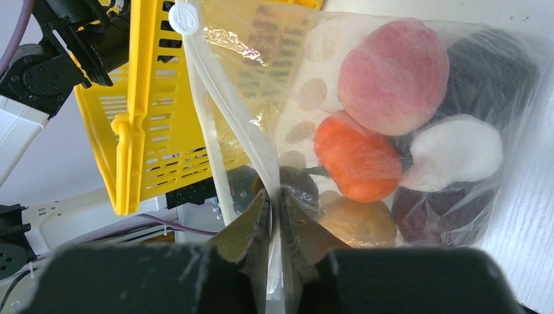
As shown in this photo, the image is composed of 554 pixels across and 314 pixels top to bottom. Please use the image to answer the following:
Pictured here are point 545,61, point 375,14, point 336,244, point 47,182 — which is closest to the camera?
point 336,244

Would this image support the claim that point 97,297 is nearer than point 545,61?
Yes

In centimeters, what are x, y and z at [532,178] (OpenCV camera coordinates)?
(20.9, 1.6, 22.2)

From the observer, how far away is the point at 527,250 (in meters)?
0.231

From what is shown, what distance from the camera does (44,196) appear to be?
2.466 feet

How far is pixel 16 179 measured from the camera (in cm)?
70.2

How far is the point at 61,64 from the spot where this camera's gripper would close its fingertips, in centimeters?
32.4

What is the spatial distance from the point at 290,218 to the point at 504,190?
0.231m

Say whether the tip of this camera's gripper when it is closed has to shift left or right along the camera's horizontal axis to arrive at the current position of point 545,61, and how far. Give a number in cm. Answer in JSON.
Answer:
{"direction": "right", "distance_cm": 20.7}

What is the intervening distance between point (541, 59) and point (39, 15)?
0.477m

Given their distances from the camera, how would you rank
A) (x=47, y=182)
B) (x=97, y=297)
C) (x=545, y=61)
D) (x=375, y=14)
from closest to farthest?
(x=97, y=297)
(x=545, y=61)
(x=375, y=14)
(x=47, y=182)

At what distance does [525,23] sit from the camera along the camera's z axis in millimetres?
214

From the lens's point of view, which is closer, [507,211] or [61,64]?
[507,211]

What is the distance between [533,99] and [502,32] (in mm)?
59

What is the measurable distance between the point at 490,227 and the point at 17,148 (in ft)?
1.684

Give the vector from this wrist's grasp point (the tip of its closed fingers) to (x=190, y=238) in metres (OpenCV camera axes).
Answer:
(-0.266, 0.235, 0.733)

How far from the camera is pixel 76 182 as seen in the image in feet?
2.566

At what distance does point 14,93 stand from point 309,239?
38.8 cm

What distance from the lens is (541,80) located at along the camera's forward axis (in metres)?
0.211

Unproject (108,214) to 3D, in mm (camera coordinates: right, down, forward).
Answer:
(-290, 99, 484)

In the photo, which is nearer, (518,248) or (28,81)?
(518,248)

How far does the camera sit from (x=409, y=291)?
2.9 cm

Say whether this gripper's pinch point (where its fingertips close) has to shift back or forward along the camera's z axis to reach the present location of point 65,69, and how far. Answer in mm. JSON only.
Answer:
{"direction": "forward", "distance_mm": 176}

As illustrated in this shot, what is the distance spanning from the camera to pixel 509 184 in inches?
9.10

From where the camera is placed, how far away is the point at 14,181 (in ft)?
2.301

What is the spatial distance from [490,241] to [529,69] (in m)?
0.149

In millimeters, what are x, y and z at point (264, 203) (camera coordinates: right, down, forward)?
(-4, 19, 121)
